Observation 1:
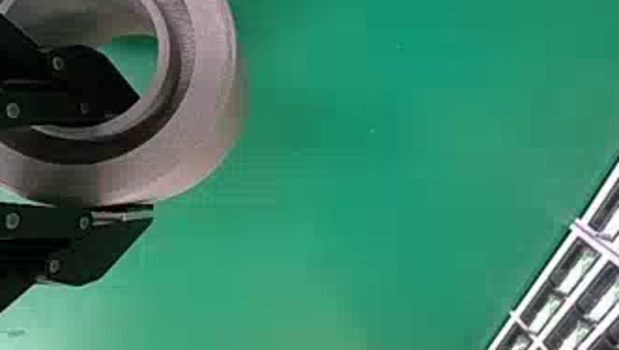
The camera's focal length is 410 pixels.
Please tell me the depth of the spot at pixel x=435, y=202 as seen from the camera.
Looks like 38.1 cm.

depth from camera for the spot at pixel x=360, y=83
It's about 28.1 cm away.

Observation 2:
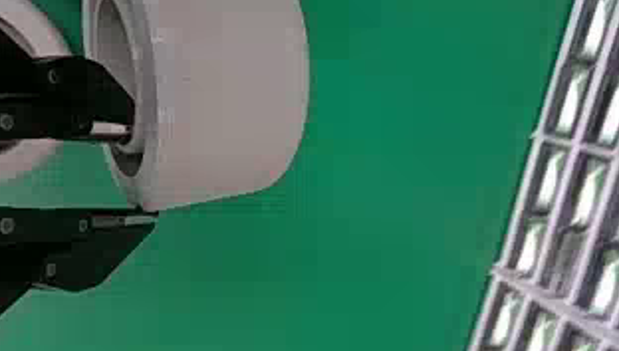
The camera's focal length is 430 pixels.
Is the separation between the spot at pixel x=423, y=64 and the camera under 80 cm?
yes

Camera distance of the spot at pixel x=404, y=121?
Its depth is about 38.3 cm.

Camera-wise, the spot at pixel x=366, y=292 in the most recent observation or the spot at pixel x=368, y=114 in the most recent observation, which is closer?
The spot at pixel x=368, y=114 in the most recent observation is nearer the lens.

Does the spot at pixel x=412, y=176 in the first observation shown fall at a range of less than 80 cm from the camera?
yes

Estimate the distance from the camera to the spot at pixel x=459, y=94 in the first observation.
Somewhere near 31.9 cm.

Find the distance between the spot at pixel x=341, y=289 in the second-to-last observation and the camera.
It's roughly 40.1 cm from the lens.

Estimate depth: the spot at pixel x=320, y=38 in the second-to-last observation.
Approximately 25.2 cm.

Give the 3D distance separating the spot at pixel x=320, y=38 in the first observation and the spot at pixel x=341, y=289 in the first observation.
Just about 24.9 cm.

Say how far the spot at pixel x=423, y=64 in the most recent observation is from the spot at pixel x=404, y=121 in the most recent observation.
approx 5.3 cm

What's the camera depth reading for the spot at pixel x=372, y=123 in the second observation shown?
About 36.8 cm.

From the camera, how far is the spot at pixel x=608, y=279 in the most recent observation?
It's about 39.3 cm away.

